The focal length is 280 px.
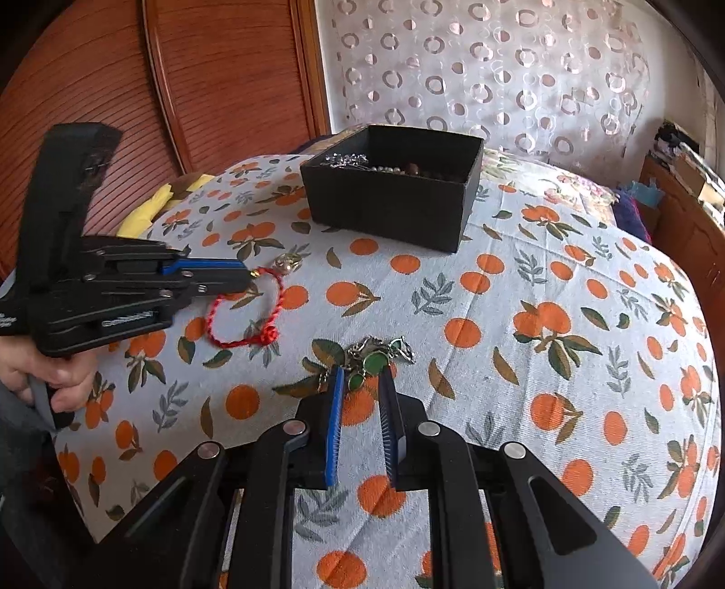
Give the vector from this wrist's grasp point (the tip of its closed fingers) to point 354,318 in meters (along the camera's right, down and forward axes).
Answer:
(-0.005, -0.029, 0.037)

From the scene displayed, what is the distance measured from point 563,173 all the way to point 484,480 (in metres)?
1.34

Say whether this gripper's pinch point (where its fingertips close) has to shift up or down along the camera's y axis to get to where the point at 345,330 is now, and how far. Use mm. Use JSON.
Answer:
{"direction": "up", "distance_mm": 22}

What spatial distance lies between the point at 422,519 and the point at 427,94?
2172 millimetres

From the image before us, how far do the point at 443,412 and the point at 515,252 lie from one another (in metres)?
0.14

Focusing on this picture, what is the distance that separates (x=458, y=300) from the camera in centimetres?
16.6

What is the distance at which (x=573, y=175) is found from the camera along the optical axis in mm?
883

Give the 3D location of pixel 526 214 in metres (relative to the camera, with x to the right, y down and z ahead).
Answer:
(0.158, -0.086, 0.222)

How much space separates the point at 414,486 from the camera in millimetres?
67

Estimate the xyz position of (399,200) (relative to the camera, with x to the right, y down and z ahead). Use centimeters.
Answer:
(2.6, -7.1, 17.9)

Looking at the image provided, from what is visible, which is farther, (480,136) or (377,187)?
(480,136)

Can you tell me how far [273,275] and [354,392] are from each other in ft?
0.36

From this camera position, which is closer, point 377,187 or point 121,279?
point 121,279

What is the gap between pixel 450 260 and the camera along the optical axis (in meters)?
0.19

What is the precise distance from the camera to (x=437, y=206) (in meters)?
0.17

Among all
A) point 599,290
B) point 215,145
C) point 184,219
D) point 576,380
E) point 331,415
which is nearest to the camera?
point 331,415

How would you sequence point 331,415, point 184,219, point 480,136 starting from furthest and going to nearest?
point 480,136 → point 184,219 → point 331,415

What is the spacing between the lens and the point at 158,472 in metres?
0.11

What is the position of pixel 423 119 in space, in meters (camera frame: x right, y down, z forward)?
(0.462, -1.363, 1.679)

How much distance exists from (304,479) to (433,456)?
37 mm

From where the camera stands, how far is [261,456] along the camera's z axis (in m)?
0.06

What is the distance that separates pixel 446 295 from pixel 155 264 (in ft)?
0.64

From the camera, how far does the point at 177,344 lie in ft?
0.55

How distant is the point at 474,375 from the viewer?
0.439 ft

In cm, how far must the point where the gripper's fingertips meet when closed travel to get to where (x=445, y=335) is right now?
5.5

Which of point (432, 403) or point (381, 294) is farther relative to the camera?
point (381, 294)

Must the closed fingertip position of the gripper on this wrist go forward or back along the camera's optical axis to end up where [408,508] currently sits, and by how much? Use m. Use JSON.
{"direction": "back", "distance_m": 0.033}
